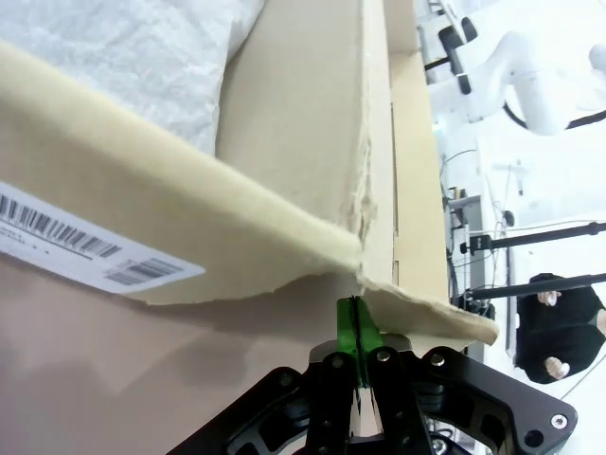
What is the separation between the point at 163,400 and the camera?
0.141 metres

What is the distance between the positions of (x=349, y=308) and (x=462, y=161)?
121.2cm

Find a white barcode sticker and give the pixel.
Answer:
[77, 245]

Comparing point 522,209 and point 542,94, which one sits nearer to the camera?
point 542,94

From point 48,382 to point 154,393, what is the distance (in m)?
0.052

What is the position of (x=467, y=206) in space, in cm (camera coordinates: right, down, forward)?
(51.7, -12.5, 103.7)

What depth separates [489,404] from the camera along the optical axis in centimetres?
7.9

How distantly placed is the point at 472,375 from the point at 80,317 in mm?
147

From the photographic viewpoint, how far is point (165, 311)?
151mm

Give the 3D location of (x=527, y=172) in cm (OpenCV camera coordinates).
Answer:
(78.7, -25.6, 104.4)

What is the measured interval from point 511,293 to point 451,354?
2.146ft

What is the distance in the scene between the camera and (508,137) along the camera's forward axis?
1176 mm

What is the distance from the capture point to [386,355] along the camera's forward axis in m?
0.105

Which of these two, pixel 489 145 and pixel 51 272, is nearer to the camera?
pixel 51 272

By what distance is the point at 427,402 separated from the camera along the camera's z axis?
0.321ft

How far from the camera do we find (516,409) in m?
0.072

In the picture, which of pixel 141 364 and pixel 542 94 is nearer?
pixel 141 364

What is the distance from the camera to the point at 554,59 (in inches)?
20.54
